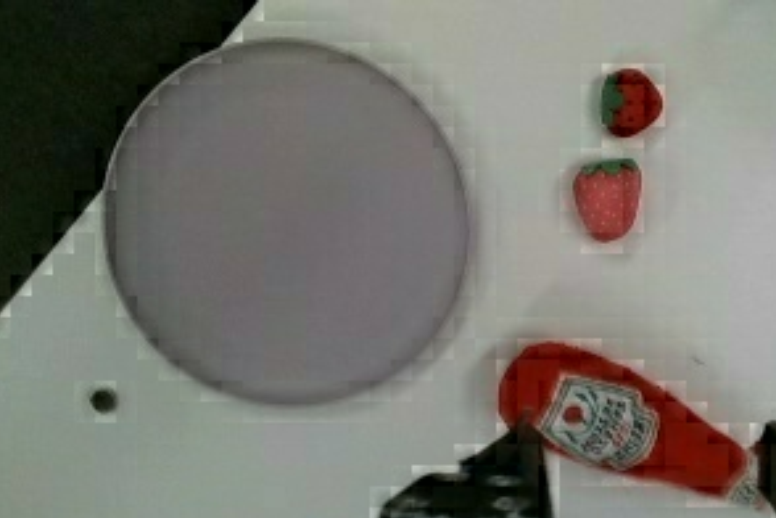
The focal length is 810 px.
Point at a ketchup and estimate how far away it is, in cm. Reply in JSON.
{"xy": [611, 421], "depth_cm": 52.8}
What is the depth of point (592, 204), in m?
0.553
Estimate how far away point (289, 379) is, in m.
0.529
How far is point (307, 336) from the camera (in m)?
0.530
